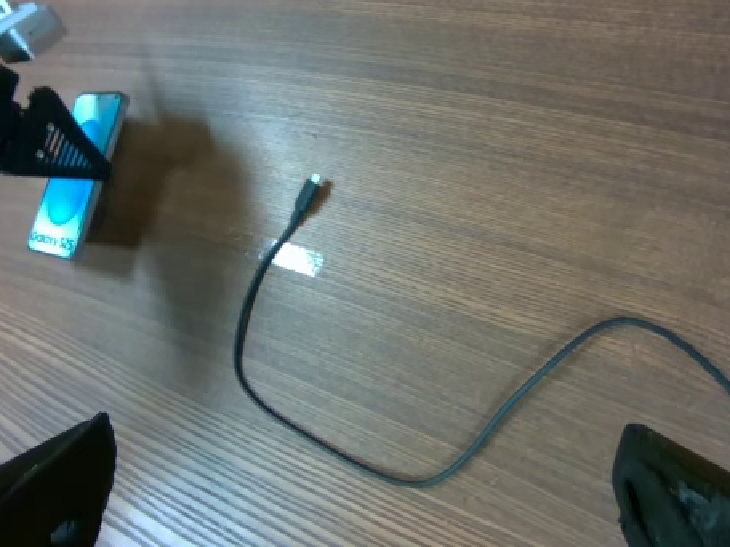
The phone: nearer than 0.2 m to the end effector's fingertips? No.
